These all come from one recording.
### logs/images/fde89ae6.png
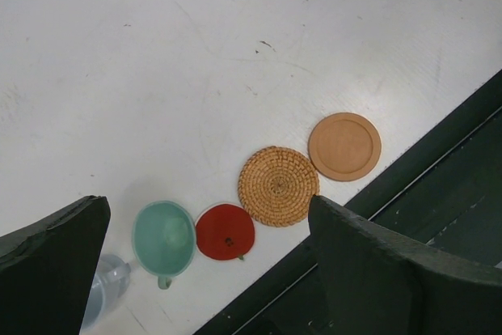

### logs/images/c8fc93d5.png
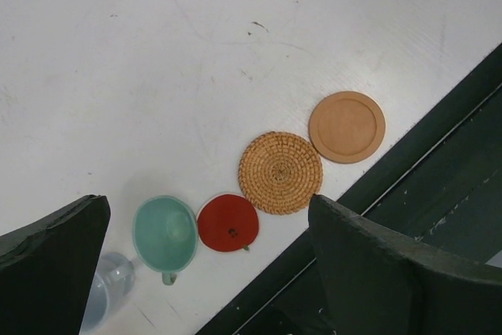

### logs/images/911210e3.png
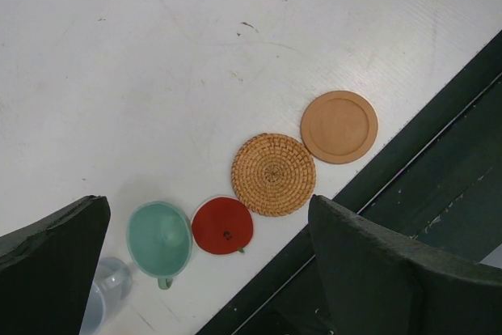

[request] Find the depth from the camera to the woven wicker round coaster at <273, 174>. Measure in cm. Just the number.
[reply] 45.4
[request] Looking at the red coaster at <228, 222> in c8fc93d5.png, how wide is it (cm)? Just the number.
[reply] 8.4
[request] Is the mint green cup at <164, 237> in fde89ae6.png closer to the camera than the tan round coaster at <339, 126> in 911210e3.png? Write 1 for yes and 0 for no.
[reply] 0
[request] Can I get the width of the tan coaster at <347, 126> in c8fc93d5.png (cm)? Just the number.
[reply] 9.1
